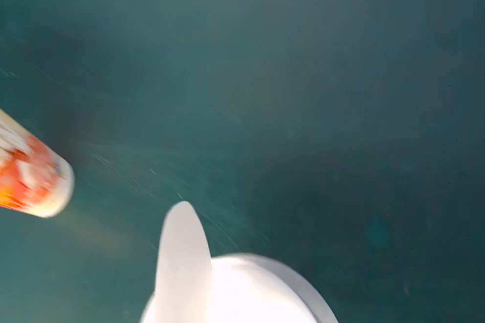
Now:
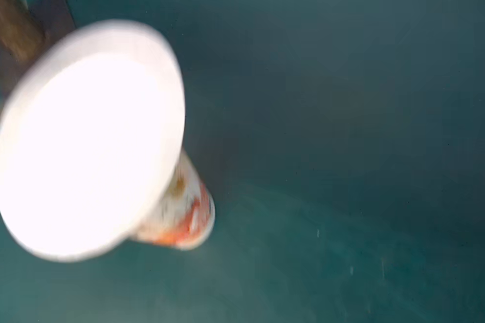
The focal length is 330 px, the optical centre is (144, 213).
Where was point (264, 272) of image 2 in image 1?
[113, 221]
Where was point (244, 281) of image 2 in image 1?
[97, 234]
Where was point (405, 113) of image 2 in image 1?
[209, 59]
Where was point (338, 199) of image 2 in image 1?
[165, 142]
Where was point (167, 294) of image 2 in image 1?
[37, 264]
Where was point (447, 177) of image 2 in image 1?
[243, 102]
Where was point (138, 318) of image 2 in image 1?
[12, 294]
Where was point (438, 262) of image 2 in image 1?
[242, 173]
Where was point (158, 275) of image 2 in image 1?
[28, 249]
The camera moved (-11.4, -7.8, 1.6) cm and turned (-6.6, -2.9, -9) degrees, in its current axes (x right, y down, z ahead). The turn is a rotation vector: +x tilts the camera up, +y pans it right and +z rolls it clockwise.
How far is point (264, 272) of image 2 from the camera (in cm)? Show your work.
In image 1: (113, 221)
Lens distortion: small
Without the rotation = (113, 221) rotated by (6.6, 2.9, 9) degrees = (132, 179)
Shift in x = 132 - 264 = -132 px
Pixels from centre = 132 - 144 = -12 px
Depth = (focal length × move right - pixels from centre × move ahead) / shift = (330 × (-11.4) - (-12) × 1.6) / (-132) = (-3762 - (-19.2)) / (-132) = -3742.8 / (-132) = 28.4 cm
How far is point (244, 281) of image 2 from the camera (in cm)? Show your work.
In image 1: (97, 234)
Lens distortion: small
Without the rotation = (97, 234) rotated by (6.6, 2.9, 9) degrees = (114, 190)
Shift in x = 114 - 244 = -130 px
Pixels from centre = 114 - 144 = -30 px
Depth = (focal length × move right - pixels from centre × move ahead) / shift = (330 × (-11.4) - (-30) × 1.6) / (-130) = (-3762 - (-48)) / (-130) = -3714 / (-130) = 28.6 cm
